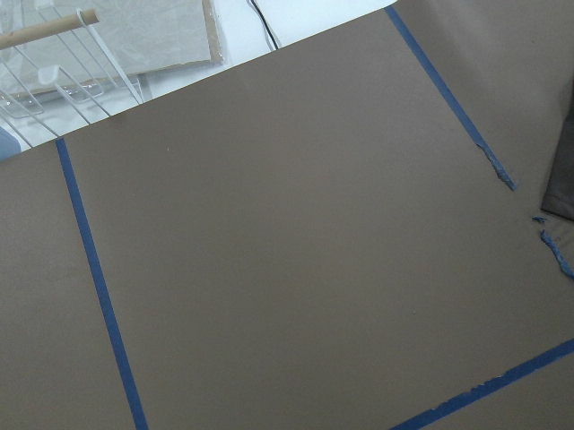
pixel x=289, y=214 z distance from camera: 0.416 m.
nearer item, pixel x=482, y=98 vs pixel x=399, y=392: Pixel x=399, y=392.
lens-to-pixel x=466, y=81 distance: 0.452 m.
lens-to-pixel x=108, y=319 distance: 0.394 m.
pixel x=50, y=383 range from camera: 0.378 m.
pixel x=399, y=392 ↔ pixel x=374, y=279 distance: 0.099 m.
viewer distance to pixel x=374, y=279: 0.391 m.
